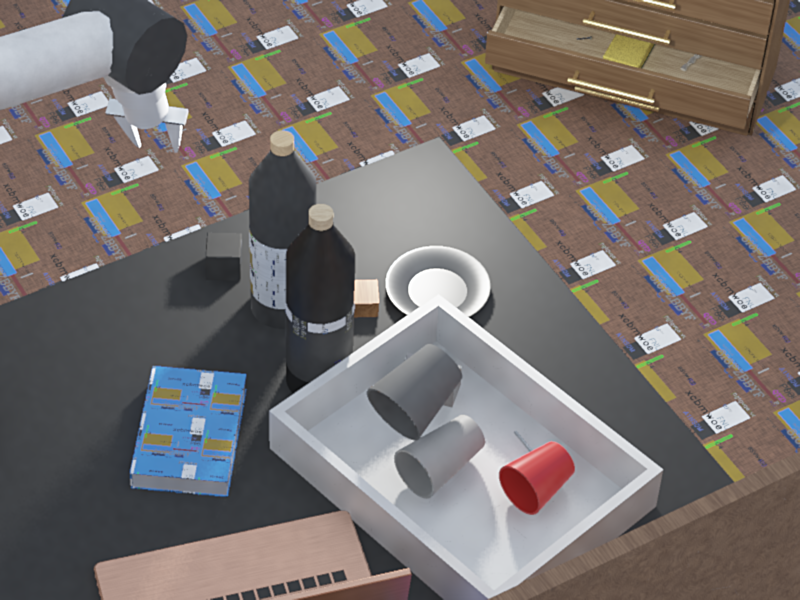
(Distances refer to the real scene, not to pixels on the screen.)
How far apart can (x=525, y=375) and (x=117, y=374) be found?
1.772 ft

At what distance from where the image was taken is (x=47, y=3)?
469.9 cm

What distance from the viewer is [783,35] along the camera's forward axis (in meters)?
4.710

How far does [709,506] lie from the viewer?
2379 mm

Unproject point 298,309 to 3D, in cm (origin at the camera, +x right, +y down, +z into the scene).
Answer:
(-12.8, 1.2, 288.6)

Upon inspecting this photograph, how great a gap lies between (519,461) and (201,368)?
46.3cm

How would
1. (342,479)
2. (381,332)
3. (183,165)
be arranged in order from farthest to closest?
(183,165) > (381,332) > (342,479)

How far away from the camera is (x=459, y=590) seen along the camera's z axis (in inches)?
108.64

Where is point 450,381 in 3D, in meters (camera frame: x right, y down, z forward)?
(0.064, 0.103, 2.883)

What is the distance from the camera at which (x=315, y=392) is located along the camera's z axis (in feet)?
9.608

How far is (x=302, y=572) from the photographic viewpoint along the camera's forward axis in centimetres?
280.8

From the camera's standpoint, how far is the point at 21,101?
2.612 metres

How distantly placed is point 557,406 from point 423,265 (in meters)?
0.342

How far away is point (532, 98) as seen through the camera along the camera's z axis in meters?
4.554

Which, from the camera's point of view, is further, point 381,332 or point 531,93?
point 531,93

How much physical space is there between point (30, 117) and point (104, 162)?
0.196 meters

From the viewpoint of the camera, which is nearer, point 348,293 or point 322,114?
point 348,293
